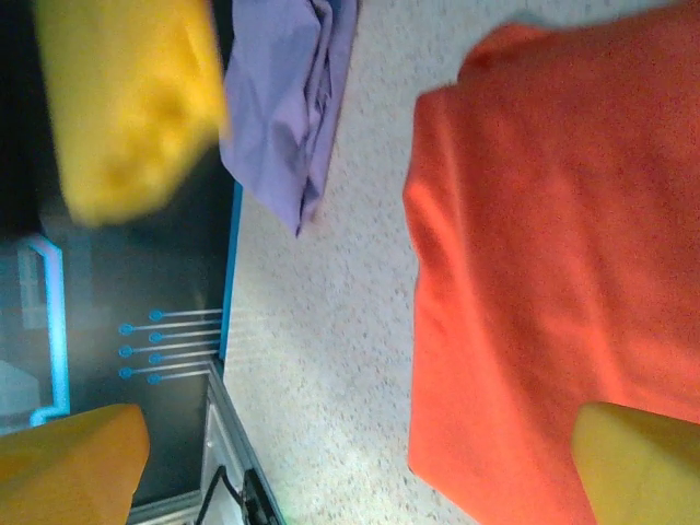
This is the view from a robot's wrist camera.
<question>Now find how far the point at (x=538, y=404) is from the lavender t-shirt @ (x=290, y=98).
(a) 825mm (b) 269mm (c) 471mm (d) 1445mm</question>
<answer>b</answer>
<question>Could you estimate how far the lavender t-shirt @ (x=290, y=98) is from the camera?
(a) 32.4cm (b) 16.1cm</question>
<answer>a</answer>
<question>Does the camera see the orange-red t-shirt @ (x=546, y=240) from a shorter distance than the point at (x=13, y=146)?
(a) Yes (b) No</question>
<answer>b</answer>
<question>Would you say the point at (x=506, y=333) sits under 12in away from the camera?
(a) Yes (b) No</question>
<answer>a</answer>
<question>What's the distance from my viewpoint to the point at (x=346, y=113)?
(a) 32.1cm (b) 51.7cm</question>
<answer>a</answer>
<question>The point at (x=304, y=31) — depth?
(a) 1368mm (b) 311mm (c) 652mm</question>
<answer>b</answer>
